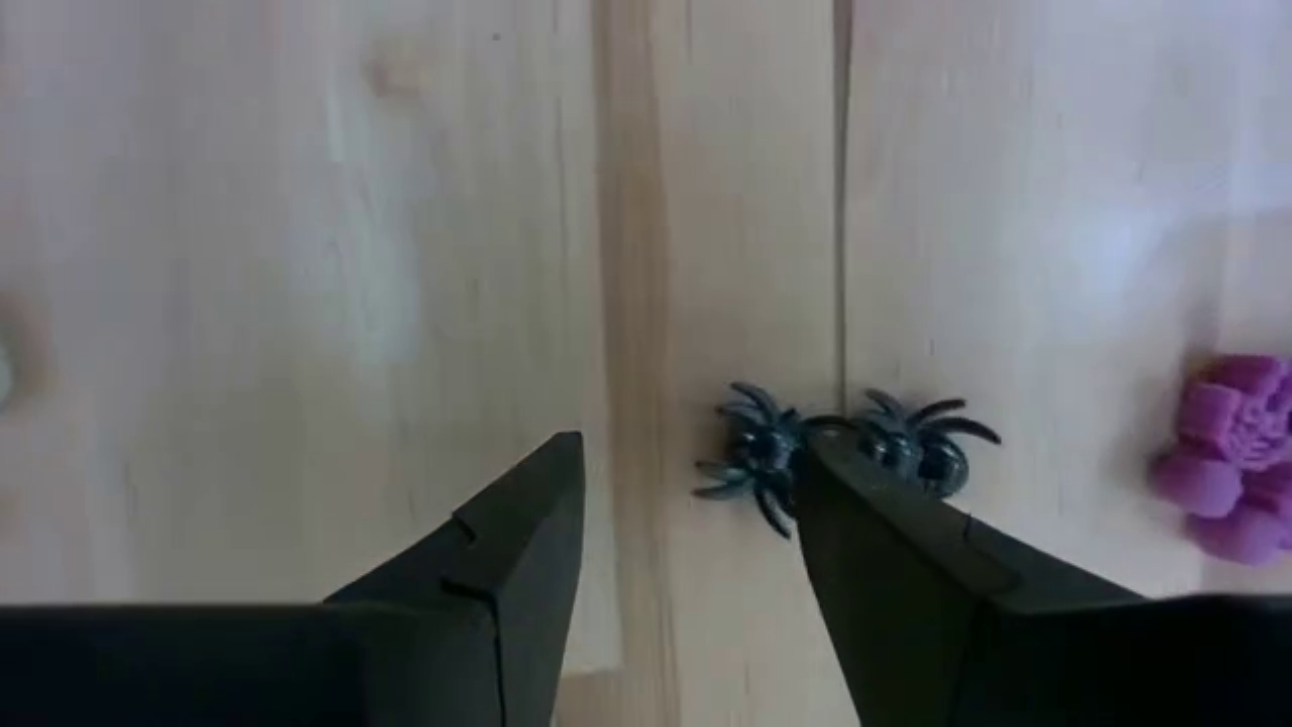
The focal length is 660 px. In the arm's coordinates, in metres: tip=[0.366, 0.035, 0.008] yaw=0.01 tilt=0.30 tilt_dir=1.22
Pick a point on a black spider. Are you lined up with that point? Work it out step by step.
Black spider: pixel (751, 455)
Spot straight below the gripper: (691, 455)
Offset right in the image ≈ 0.011 m
Offset up in the image ≈ 0.000 m
Image right, in the arm's axes = (cos(yaw), sin(yaw)) = (cos(0.01), sin(0.01)) = (1.000, 0.010)
Image up, in the arm's axes = (-sin(yaw), cos(yaw)) = (-0.010, 1.000)
Move = offset right · image right + offset up · image up = 0.011 · (1.000, 0.010) + 0.000 · (-0.010, 1.000) = (0.011, 0.000) m
Goal = tip + move = (0.366, 0.035) + (0.011, 0.000) = (0.377, 0.035) m
Length of the move = √(0.011² + 0.000²) = 0.011 m
Lined up (within 0.02 m)? 0.011 < 0.02, so yes
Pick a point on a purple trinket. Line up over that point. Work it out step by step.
Purple trinket: pixel (1222, 463)
Spot straight below the gripper: (691, 455)
Offset right in the image ≈ 0.107 m
Offset up in the image ≈ -0.003 m
Image right, in the arm's axes = (cos(yaw), sin(yaw)) = (cos(0.01), sin(0.01)) = (1.000, 0.010)
Image up, in the arm's axes = (-sin(yaw), cos(yaw)) = (-0.010, 1.000)
Move = offset right · image right + offset up · image up = 0.107 · (1.000, 0.010) + (-0.003) · (-0.010, 1.000) = (0.107, -0.002) m
Goal = tip + move = (0.366, 0.035) + (0.107, -0.002) = (0.473, 0.033) m
Length of the move = √(0.107² + (-0.002)²) = 0.107 m
Lined up before moving (within 0.02 m)? 0.107 ≥ 0.02, so no
